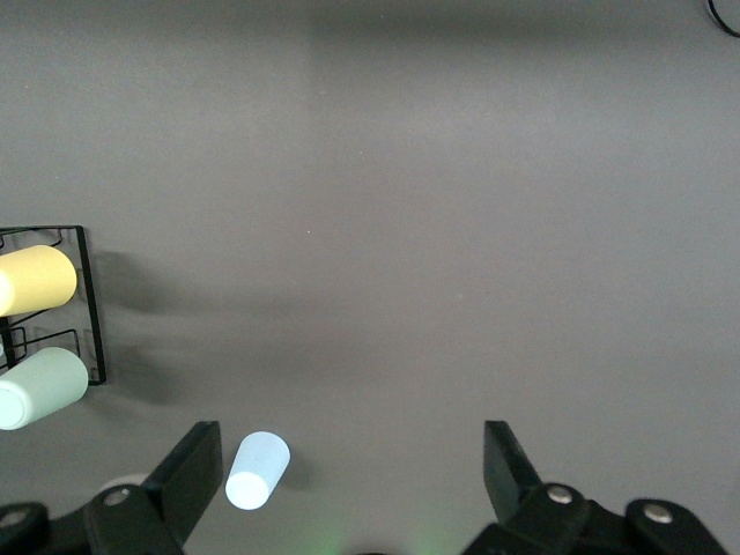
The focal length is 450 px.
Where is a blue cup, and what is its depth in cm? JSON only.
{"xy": [257, 470], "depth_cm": 58.2}
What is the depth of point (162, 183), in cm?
57.1
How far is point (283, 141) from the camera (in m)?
0.55
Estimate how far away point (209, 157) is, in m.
0.56
